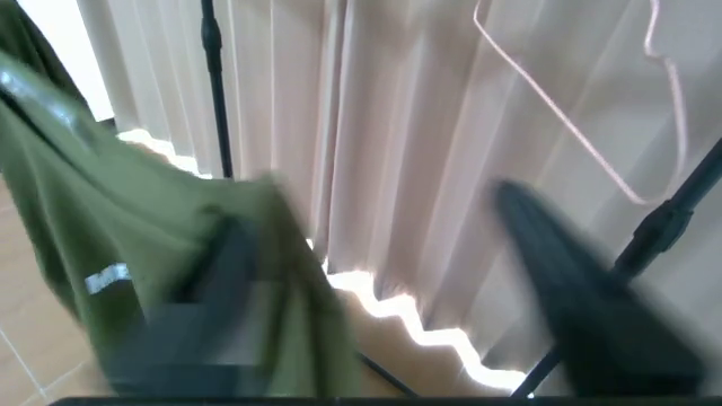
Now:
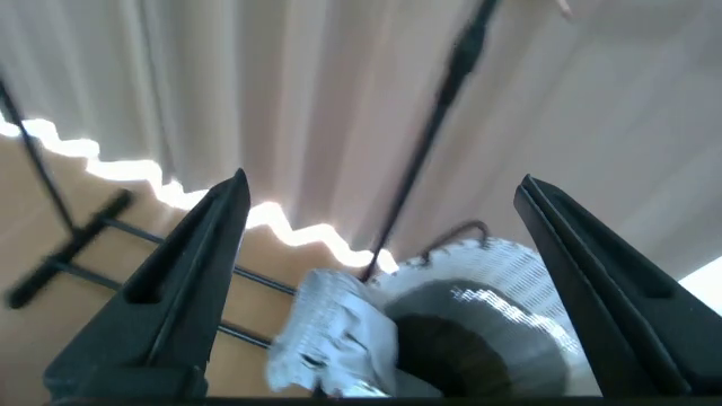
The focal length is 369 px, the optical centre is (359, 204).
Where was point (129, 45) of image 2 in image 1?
[317, 150]
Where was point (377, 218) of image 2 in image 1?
[517, 336]
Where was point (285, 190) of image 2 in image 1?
[426, 282]
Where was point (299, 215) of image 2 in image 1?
[433, 314]
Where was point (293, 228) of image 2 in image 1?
[425, 327]
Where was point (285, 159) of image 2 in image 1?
[430, 260]
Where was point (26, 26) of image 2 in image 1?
[251, 131]
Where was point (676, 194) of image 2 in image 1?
out of view
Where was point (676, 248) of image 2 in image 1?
out of view
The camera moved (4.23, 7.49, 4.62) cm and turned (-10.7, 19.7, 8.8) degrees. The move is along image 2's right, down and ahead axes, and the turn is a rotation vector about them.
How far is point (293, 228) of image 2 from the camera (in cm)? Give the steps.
Same point in image 1: (425, 327)
Lens distortion: small
Corrected for the turn = (425, 327) rotated by (10.7, -19.7, -8.8) degrees = (309, 252)
Shift in y = 252 - 228 = 24 px
Pixels from centre = 252 - 204 = 48 px
Depth = (focal length · move down - pixels from centre · move ahead) / shift = (369 · 7.49 - 48 · 4.62) / 24 = (2763.81 - 221.76) / 24 = 2542.05 / 24 = 105.9 cm
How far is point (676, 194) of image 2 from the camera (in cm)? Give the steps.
Same point in image 1: out of view, so can't triangulate
Estimated depth ≈ 79.0 cm
